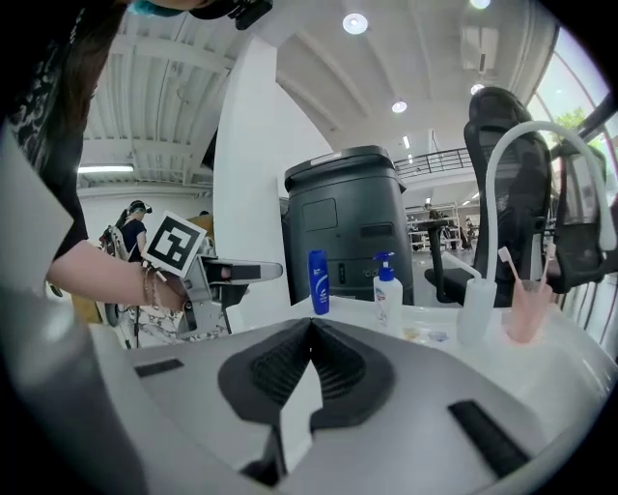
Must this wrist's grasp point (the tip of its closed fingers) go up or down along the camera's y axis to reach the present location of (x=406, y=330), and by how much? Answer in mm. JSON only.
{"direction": "down", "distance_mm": 123}

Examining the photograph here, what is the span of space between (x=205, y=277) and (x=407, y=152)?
6.677m

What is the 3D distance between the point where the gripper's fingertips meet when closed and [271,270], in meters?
0.126

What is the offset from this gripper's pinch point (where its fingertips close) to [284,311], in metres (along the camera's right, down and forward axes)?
(-0.070, 0.133, 0.291)

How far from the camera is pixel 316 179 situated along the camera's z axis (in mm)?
603

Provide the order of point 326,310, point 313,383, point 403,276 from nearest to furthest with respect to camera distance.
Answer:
point 313,383 < point 326,310 < point 403,276

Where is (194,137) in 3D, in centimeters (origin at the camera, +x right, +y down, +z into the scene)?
(-175.1, -164.9, 153.3)

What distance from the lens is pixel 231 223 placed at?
1.581ft

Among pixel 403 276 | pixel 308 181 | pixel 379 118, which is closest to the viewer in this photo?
pixel 403 276

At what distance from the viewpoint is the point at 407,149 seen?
4249 millimetres

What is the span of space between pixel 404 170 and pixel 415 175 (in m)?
0.515

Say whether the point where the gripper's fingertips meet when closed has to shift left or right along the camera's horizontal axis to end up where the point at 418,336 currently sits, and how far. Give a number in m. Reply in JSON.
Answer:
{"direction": "right", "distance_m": 0.222}

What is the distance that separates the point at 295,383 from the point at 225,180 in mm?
617

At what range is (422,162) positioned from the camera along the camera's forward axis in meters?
4.106

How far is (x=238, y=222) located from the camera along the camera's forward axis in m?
0.500

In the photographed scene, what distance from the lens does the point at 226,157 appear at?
1.549 ft

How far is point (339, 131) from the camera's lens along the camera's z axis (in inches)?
175.22

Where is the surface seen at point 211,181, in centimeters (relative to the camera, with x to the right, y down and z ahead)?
(-238.0, -158.8, 294.3)

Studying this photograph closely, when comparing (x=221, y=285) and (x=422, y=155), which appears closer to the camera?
(x=221, y=285)

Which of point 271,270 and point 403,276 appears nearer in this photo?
point 271,270

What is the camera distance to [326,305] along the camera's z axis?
0.390 metres

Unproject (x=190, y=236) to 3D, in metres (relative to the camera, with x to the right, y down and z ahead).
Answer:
(-0.145, -0.013, 0.147)

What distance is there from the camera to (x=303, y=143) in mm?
2042

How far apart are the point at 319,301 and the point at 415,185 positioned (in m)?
5.781

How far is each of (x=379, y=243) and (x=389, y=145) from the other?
5.953m

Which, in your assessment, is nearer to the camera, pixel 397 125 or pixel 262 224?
pixel 262 224

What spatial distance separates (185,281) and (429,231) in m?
0.828
